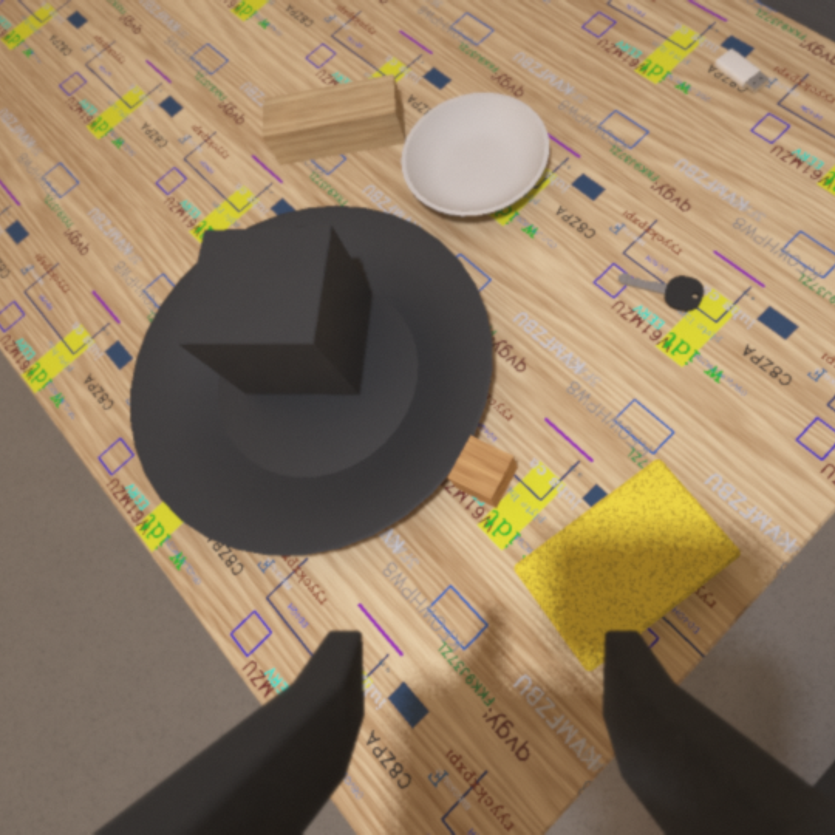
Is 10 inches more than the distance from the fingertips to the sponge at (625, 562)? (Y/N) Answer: Y
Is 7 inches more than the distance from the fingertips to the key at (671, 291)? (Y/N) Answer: N
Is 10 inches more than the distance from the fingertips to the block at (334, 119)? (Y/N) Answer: N
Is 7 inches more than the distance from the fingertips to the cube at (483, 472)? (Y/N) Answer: N
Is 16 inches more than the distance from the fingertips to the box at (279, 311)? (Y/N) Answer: Y
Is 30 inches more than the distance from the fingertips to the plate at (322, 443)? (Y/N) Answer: Y
